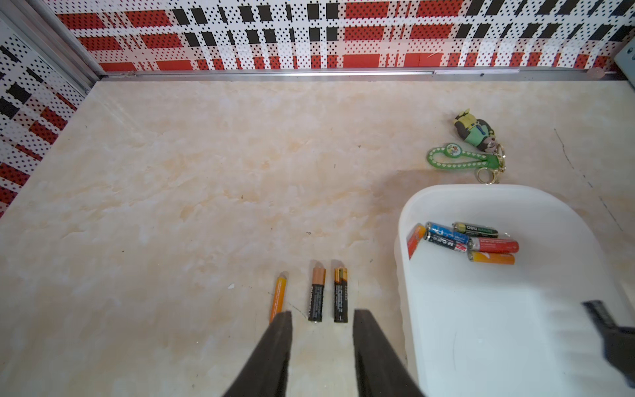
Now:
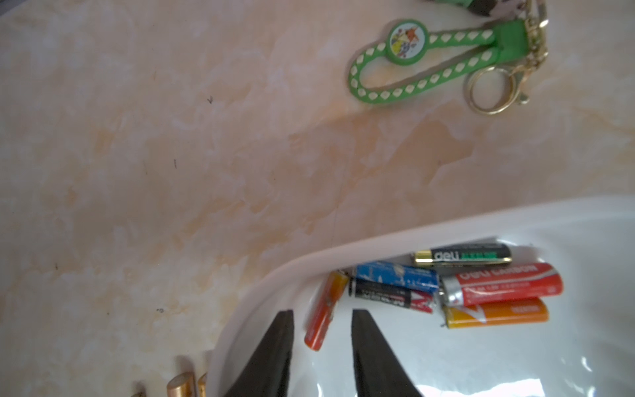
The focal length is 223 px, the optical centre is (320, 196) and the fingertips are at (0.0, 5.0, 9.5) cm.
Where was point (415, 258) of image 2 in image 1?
[457, 227]
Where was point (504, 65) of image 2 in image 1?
[490, 168]
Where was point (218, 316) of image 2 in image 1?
[346, 242]
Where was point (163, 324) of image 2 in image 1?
[308, 241]
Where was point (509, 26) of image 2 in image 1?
[491, 156]
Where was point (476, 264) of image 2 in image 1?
[484, 234]
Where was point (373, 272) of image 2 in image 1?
[439, 228]
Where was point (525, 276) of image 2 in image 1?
[504, 240]
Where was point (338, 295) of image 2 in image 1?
[421, 236]
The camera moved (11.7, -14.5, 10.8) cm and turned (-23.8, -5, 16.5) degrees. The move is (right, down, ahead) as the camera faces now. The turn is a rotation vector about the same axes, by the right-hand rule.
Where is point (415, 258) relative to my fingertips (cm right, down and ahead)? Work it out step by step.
In image 1: (457, 227)
Lens distortion: small
Corrected for the turn = (457, 227) rotated by (23.8, 5, -16.5) degrees = (486, 83)
Shift in y = 83 - 258 = -175 px
Pixels from centre = 83 - 196 = -113 px
Depth = (focal length * move down - pixels from centre * move ahead) / shift = (223 * (-14.5) - (-113) * 10.8) / (-175) = (-3233.5 - (-1220.4)) / (-175) = -2013.1 / (-175) = 11.5 cm
Right of the camera ~ 4.9 cm
Down from the camera ~ 3.0 cm
From the fingertips = (right, down, depth) - fingertips = (4.9, 3.0, 11.5) - (0.0, 5.0, 9.5) = (4.9, -2.0, 2.0) cm
Between the fingers? no
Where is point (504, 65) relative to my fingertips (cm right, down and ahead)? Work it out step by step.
In image 1: (490, 168)
Lens distortion: small
Corrected for the turn = (490, 168) rotated by (23.8, 5, -16.5) degrees = (532, -15)
Shift in y = -15 - 65 = -80 px
Pixels from centre = -15 - 196 = -211 px
Depth = (focal length * move down - pixels from centre * move ahead) / shift = (223 * (-14.5) - (-211) * 10.8) / (-80) = (-3233.5 - (-2278.8)) / (-80) = -954.7 / (-80) = 11.9 cm
Right of the camera ~ 9.9 cm
Down from the camera ~ -6.6 cm
From the fingertips = (right, down, depth) - fingertips = (9.9, -6.6, 11.9) - (0.0, 5.0, 9.5) = (9.9, -11.6, 2.4) cm
Between the fingers? no
